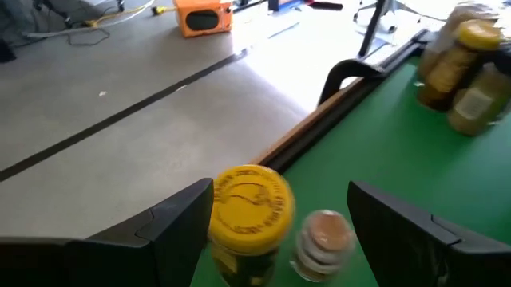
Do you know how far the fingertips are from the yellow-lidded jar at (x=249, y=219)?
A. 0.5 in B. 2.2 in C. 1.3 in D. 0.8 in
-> C
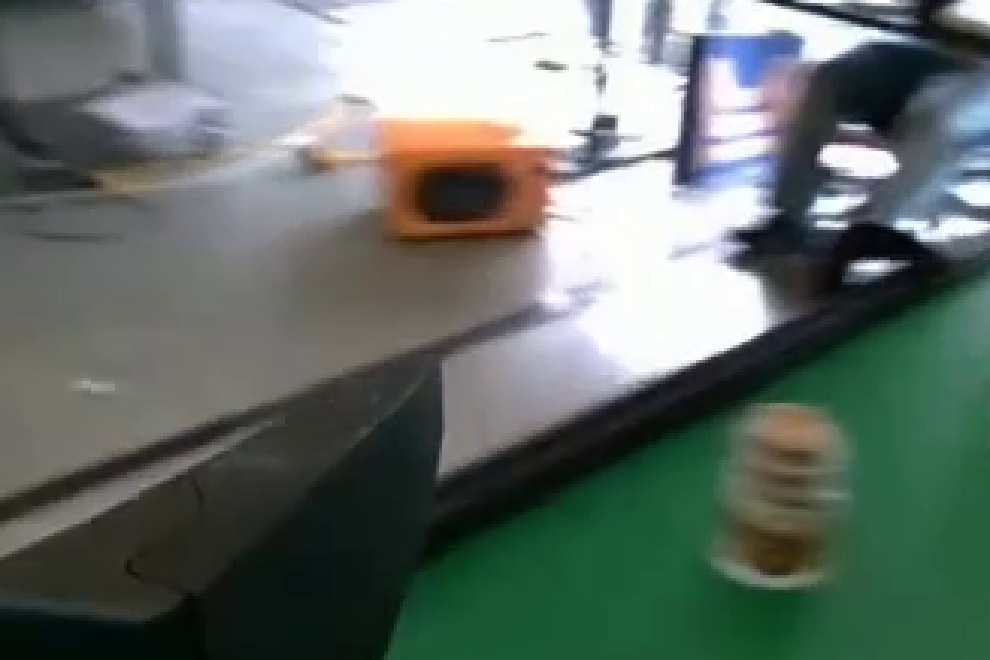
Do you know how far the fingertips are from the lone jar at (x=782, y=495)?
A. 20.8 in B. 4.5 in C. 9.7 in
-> C
